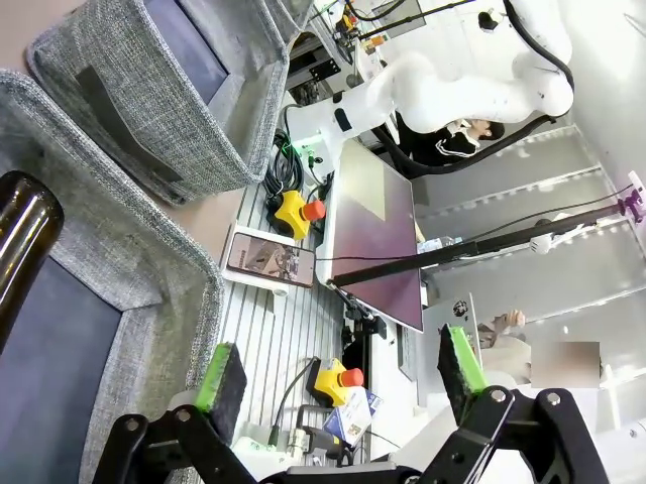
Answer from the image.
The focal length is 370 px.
Query: Okay, point (119,80) versus point (357,414): which one's closer to the camera?
Result: Point (119,80).
Query: How far is point (602,334) from me, looking through this camera? Round it. Write numbers in words.
Result: Two hundred eleven centimetres.
Query: How far does point (92,72) lie from the point of view of this shot? Round it. Write numbers in words.
Result: Twenty centimetres.
Query: So how far away from us is point (607,257) in this picture? Round it. Write numbers in words.
Result: Two hundred thirty-two centimetres.
Query: does the camera sit more than 660 centimetres from point (424,212)
Result: No.
Query: need distance point (607,257) to point (92,72)
Round it. Write numbers in words.
Result: Three hundred twenty-six centimetres.
Query: What distance separates point (342,39) from the camera? Round it. Write numbers in words.
Result: One hundred seventy-nine centimetres.
